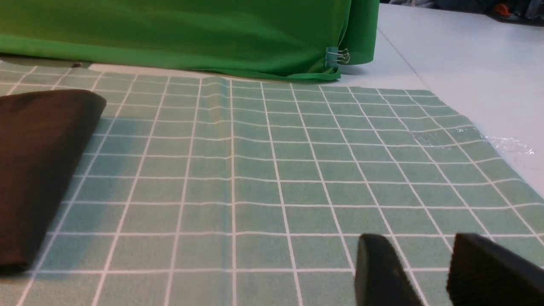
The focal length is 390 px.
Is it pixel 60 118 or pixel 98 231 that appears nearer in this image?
pixel 98 231

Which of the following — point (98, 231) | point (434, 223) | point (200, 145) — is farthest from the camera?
point (200, 145)

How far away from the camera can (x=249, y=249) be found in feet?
1.061

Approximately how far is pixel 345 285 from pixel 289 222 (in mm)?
78

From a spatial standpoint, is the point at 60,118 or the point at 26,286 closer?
the point at 26,286

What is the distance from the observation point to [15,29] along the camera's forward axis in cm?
61.6

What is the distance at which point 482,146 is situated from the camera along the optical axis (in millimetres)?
512

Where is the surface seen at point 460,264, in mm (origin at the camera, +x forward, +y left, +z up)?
(103, -51, -30)

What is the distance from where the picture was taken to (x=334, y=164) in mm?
447

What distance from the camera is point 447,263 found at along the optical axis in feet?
1.086

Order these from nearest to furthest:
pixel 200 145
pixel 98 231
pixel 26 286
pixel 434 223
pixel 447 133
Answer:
pixel 26 286, pixel 98 231, pixel 434 223, pixel 200 145, pixel 447 133

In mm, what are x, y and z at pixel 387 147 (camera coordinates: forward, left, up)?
(490, -146, 7)

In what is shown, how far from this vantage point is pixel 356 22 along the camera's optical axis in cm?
65.5

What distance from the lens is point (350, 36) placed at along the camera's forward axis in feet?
2.181

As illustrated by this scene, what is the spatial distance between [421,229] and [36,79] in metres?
0.540

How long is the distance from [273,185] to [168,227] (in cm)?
11.5

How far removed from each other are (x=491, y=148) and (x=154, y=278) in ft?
1.458

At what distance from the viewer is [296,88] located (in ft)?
2.043

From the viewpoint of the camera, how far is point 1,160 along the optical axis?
34.4cm

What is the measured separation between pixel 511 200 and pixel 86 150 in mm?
459

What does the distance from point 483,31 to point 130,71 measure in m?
0.942

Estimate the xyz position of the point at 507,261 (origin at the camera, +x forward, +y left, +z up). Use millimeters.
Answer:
(89, -55, -25)
